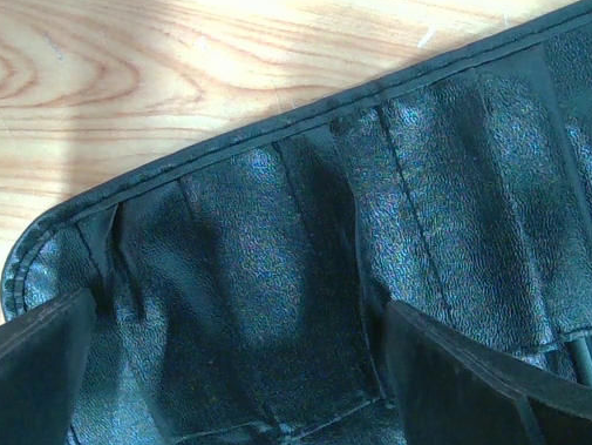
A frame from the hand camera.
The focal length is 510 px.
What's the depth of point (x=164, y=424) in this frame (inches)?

It's 5.8 inches away.

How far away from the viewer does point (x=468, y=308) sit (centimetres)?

The camera is 15.3 centimetres from point (x=468, y=308).

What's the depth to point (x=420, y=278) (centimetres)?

15.1 centimetres, roughly.

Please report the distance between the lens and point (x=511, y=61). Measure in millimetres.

The depth is 150 millimetres.

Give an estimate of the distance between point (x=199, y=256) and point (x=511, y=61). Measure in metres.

Approximately 0.103 metres.

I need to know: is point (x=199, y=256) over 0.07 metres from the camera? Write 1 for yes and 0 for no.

1

